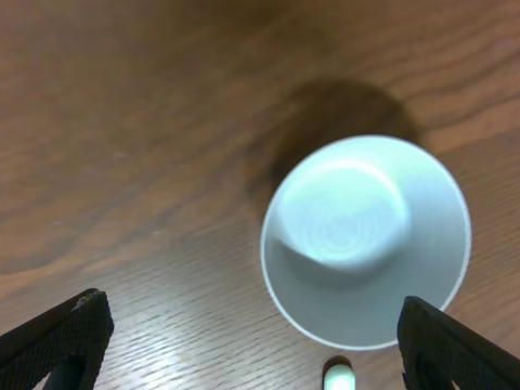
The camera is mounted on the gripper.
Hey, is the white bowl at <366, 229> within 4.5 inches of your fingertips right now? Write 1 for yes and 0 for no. 0
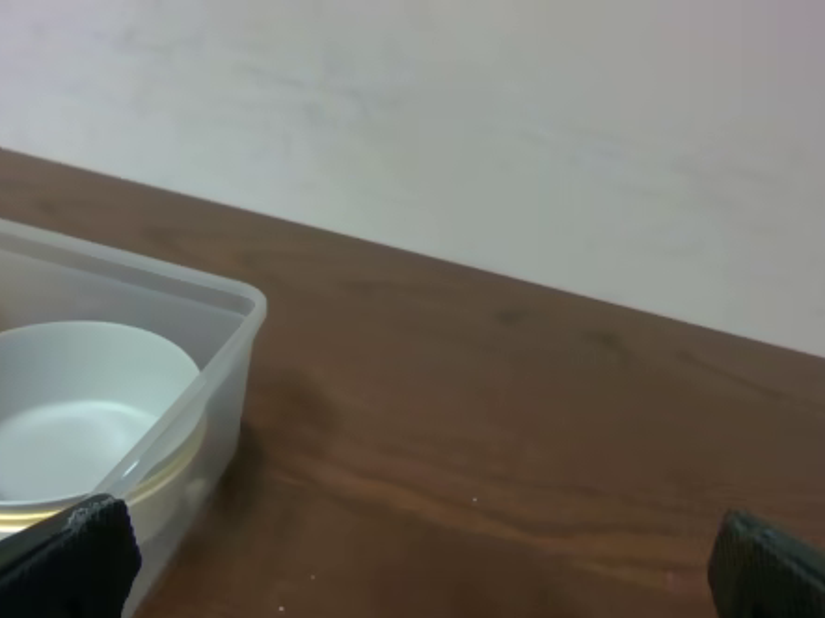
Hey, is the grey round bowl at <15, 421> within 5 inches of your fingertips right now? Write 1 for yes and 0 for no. 0
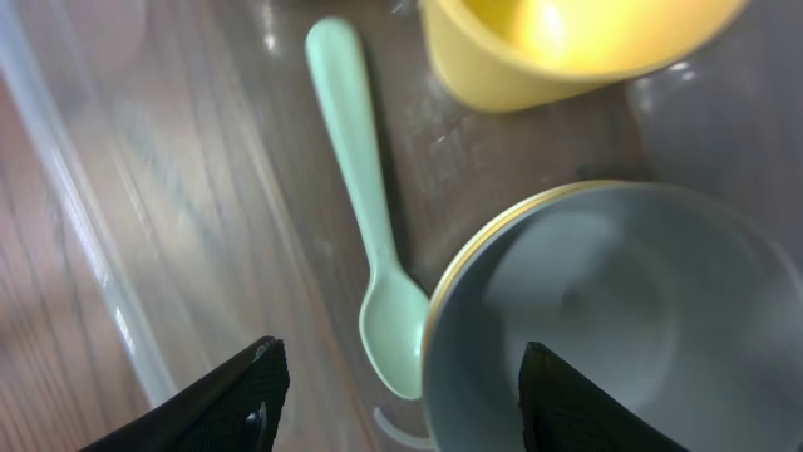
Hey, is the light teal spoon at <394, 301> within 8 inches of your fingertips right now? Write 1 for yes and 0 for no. 1
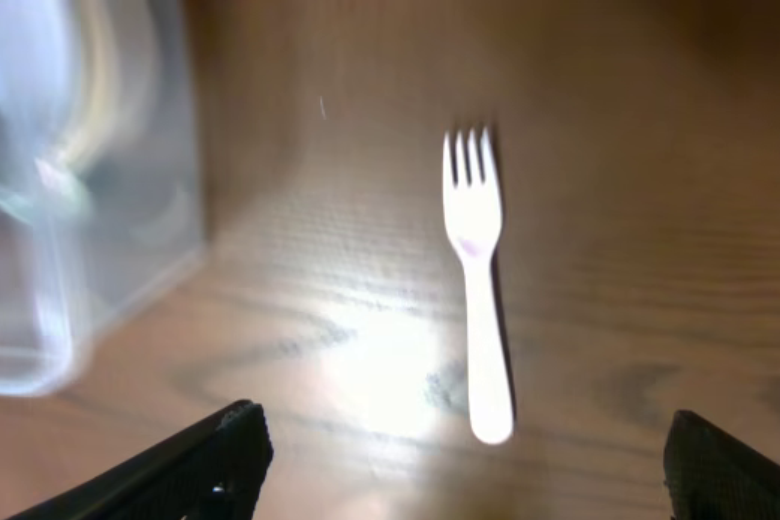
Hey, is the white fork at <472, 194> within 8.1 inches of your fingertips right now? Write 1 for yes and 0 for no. 1
